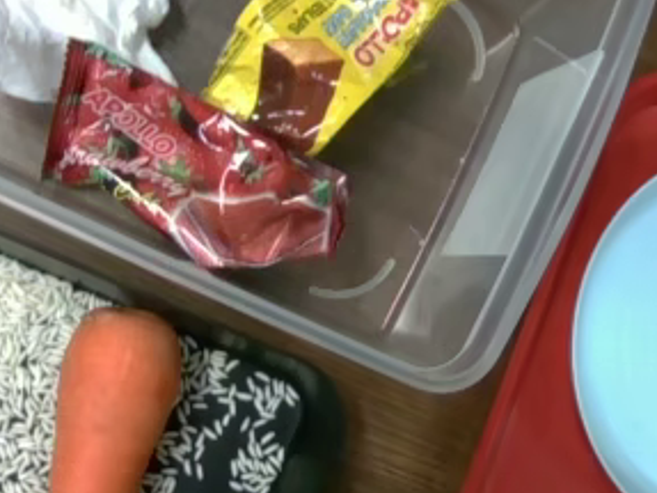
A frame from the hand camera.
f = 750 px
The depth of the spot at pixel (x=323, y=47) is 27.9 cm.
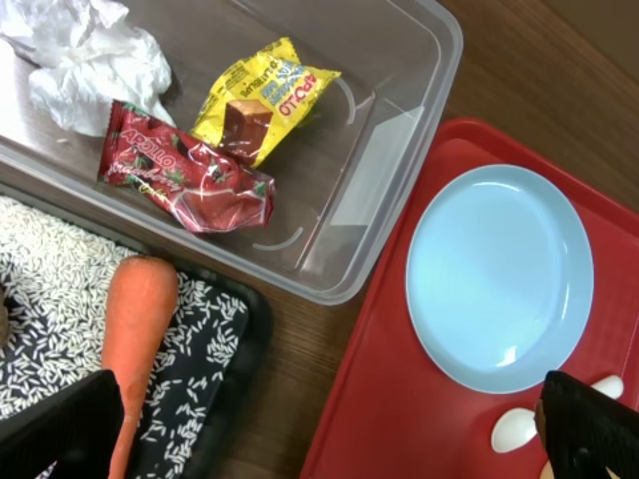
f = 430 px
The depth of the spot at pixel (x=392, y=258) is 33.7 cm.
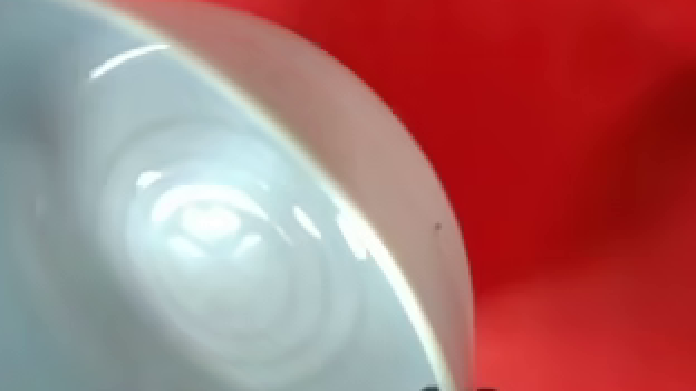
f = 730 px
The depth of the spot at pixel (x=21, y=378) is 14.5 cm.
